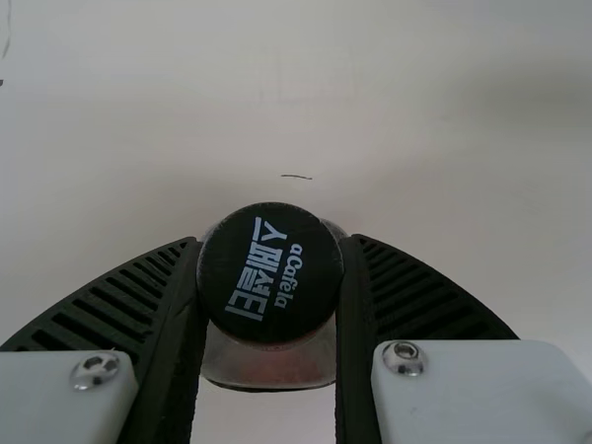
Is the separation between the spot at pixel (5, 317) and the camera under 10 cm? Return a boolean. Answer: False
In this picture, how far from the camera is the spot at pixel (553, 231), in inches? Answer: 11 in.
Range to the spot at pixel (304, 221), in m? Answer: 0.11 m.
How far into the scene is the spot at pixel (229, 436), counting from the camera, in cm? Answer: 24 cm.
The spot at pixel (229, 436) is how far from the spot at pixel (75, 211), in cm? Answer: 19 cm.
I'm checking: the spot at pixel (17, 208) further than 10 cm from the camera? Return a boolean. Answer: True
